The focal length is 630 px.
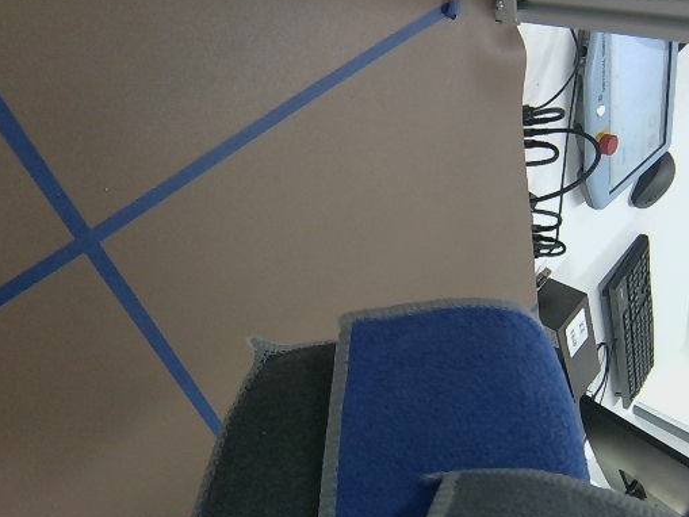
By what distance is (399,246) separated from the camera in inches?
22.35

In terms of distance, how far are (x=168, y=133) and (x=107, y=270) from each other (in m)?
0.092

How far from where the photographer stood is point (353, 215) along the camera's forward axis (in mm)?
517

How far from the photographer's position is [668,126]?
3.315ft

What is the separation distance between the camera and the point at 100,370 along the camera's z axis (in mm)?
413

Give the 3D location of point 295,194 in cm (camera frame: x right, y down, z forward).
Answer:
(-3.6, -4.7, 46.9)

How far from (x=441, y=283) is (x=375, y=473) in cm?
46.3

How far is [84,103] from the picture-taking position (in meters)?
0.352

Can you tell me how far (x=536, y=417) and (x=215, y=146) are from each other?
29.1 centimetres

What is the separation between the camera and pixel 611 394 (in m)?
1.346

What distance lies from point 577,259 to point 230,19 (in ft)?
2.593

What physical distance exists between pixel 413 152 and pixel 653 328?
1057mm

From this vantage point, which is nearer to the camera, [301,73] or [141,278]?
[141,278]

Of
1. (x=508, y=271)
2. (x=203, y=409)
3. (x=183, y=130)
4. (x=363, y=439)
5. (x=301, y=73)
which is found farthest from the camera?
(x=508, y=271)

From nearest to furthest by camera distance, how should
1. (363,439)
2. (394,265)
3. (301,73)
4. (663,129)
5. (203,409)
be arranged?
(363,439), (301,73), (203,409), (394,265), (663,129)

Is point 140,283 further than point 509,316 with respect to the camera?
Yes

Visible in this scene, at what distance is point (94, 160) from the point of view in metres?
0.365

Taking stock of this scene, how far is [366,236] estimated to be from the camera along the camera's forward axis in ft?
1.751

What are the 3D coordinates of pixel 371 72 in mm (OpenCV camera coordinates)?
(20, -139, 477)

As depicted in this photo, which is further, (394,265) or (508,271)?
(508,271)

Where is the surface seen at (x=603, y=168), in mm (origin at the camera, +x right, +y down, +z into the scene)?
(379, -132, 918)

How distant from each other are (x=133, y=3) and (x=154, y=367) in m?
0.232

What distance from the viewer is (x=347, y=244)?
52.2cm
